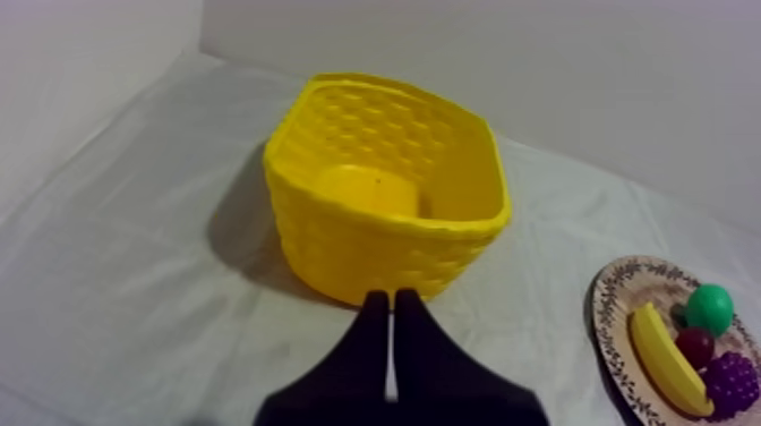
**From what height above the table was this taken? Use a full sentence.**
The lens's height over the table is 11.1 inches.

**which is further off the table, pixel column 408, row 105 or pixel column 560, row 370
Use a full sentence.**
Of pixel column 408, row 105 and pixel column 560, row 370, pixel column 408, row 105 is higher.

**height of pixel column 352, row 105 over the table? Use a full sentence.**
Relative to the table, the height of pixel column 352, row 105 is 3.1 inches.

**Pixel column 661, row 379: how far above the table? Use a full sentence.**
Pixel column 661, row 379 is 0.6 inches above the table.

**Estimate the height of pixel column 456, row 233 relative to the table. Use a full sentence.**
Measured up from the table, pixel column 456, row 233 is at 4.3 inches.

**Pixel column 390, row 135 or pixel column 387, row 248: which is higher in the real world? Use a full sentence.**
Of pixel column 390, row 135 and pixel column 387, row 248, pixel column 387, row 248 is higher.

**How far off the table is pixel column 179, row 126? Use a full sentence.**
Pixel column 179, row 126 is 0.0 inches above the table.

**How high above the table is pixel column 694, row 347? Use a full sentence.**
Pixel column 694, row 347 is 1.5 inches above the table.

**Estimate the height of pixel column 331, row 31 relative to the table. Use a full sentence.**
Pixel column 331, row 31 is 3.5 inches above the table.

